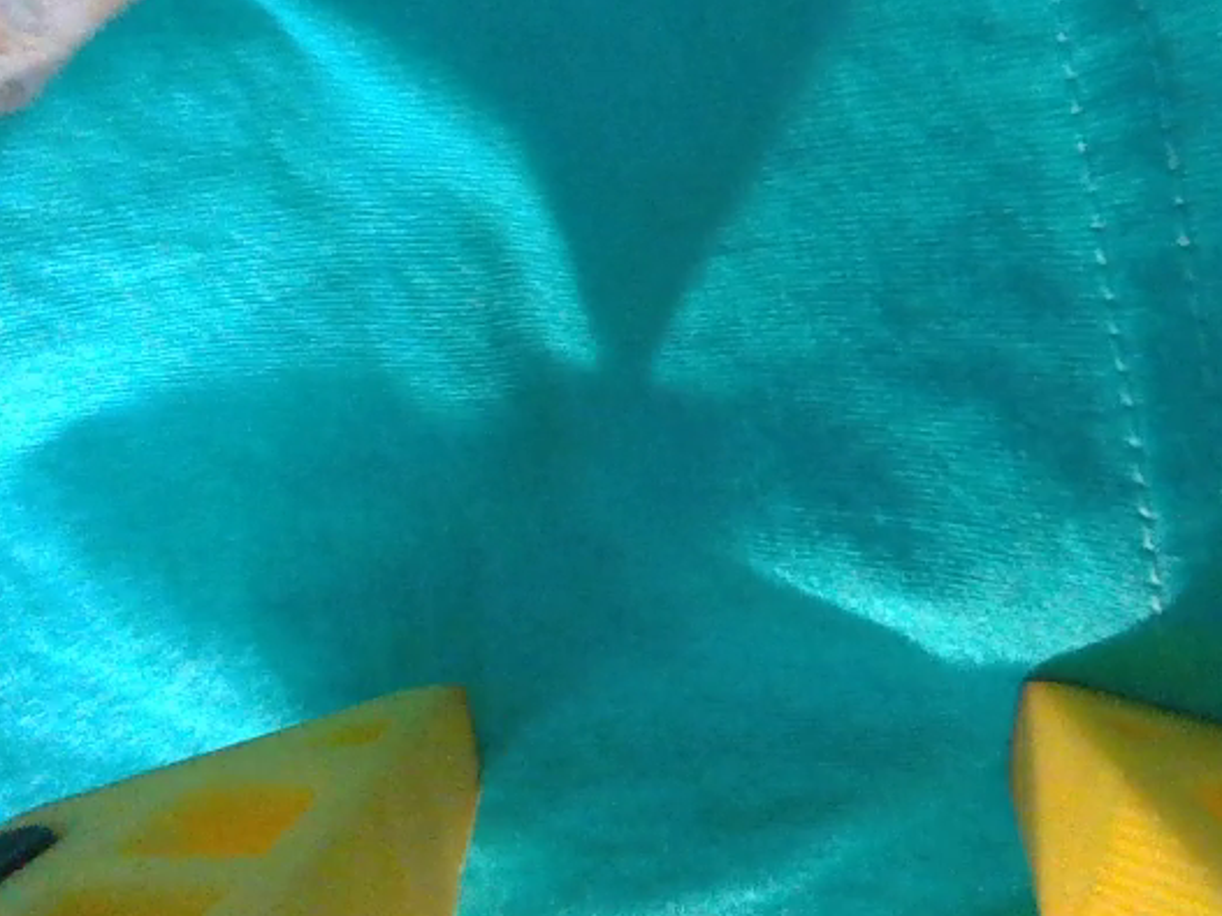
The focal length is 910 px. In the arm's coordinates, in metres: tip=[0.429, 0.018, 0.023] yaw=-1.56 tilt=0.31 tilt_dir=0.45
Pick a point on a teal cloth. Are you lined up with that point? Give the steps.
Teal cloth: pixel (733, 302)
Where the gripper would land: (742, 731)
Error right in the image ≈ -0.001 m
Error up in the image ≈ 0.043 m
Image right, in the arm's axes = (cos(yaw), sin(yaw)) = (cos(-1.56), sin(-1.56)) = (0.011, -1.000)
Image up, in the arm's axes = (-sin(yaw), cos(yaw)) = (1.000, 0.011)
Move = error right × image right + error up × image up = -0.001 × (0.011, -1.000) + 0.043 × (1.000, 0.011) = (0.043, 0.001) m
Target = tip + move = (0.429, 0.018) + (0.043, 0.001) = (0.472, 0.019) m
Distance to move = √(0.043² + 0.001²) = 0.043 m
Lined up (within 0.02 m)? 0.043 ≥ 0.02, so no
